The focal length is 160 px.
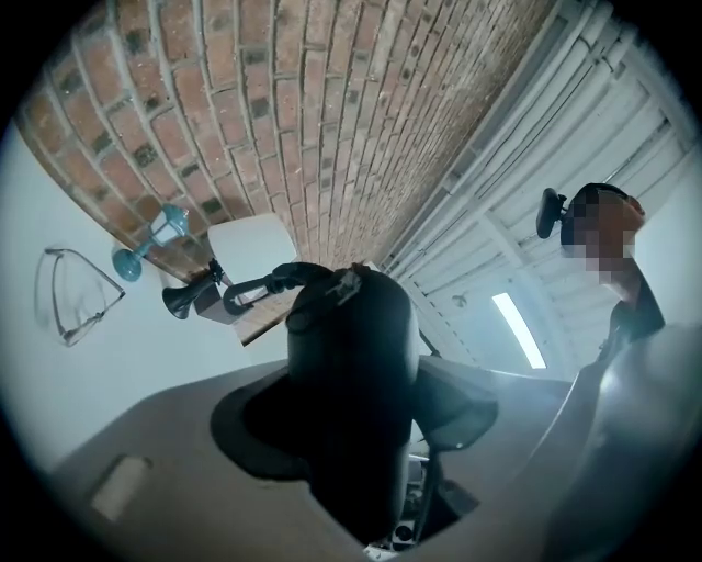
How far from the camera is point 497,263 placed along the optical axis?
1.545m

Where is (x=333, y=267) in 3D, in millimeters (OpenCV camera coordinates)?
(-162, -67, 1355)

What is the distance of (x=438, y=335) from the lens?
9.118ft

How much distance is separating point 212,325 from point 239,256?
334 millimetres

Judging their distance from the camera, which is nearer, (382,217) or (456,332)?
(382,217)

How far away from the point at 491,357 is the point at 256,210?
3.632m

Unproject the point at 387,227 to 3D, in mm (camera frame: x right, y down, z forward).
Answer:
(303, -424, 1430)

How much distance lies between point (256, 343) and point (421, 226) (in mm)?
2007

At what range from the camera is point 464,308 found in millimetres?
2315

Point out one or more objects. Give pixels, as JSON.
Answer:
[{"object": "case", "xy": [354, 328]}]

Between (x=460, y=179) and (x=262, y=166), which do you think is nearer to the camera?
(x=262, y=166)

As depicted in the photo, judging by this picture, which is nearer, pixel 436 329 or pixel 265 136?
pixel 265 136

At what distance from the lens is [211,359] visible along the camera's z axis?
1.103 feet

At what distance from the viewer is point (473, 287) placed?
6.546 feet

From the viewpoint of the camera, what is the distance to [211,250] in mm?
417

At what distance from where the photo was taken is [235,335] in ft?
1.867

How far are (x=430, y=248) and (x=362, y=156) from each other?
61.80 inches

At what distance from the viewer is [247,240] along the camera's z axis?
33.1cm
